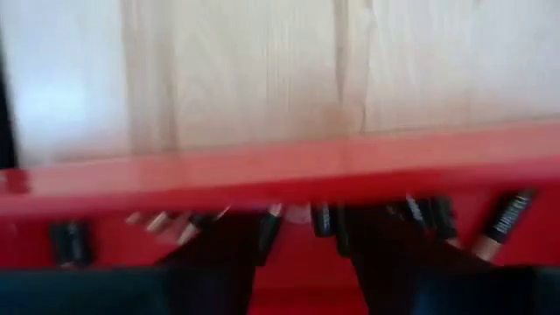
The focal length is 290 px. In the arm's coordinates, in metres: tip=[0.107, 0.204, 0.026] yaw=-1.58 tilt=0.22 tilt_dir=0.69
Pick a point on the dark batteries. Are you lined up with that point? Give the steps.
Dark batteries: at (513, 218)
Where the gripper would land: (311, 182)
Gap right in the picture ≈ 0.093 m
Gap up in the picture ≈ -0.013 m
Picture right, in the arm's axes = (cos(yaw), sin(yaw)) = (cos(-1.58), sin(-1.58)) = (-0.009, -1.000)
Picture up, in the arm's axes = (-sin(yaw), cos(yaw)) = (1.000, -0.009)
Move = gap right × picture right + gap up × picture up = 0.093 × (-0.009, -1.000) + (-0.013) × (1.000, -0.009) = (-0.014, -0.093) m
Target = tip + move = (0.107, 0.204) + (-0.014, -0.093) = (0.093, 0.111) m
Distance to move = √((-0.014)² + (-0.093)²) = 0.094 m
Lined up (within 0.02 m)? 0.094 ≥ 0.02, so no
